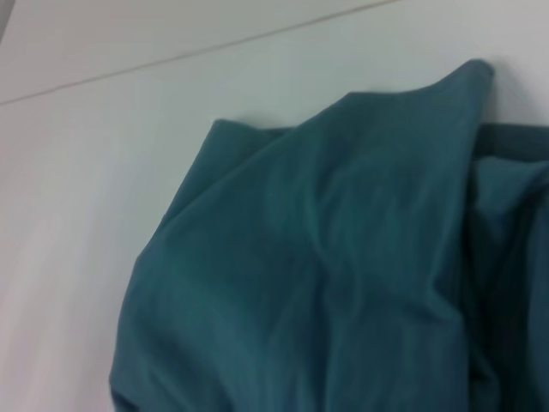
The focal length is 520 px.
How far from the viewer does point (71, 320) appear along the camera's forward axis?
43.5 cm

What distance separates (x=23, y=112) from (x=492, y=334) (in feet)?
1.917

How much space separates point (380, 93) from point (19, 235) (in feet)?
1.317

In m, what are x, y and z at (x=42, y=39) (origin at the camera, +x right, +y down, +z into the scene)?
(-0.297, -0.213, 0.659)

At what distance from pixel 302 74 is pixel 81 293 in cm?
25.6

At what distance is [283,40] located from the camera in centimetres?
39.7

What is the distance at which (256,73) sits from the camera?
402 millimetres

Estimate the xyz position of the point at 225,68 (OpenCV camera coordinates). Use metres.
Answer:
(-0.044, -0.115, 0.427)

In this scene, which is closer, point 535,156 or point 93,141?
point 535,156

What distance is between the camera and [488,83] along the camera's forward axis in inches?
11.01

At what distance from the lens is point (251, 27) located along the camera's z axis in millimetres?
425

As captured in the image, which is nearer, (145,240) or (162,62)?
(145,240)

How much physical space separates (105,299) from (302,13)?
271 millimetres

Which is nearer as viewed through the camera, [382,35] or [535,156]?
[535,156]

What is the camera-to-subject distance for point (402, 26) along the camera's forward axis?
33.6 centimetres

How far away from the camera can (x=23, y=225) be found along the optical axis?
0.534m

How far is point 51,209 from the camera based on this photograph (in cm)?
51.3
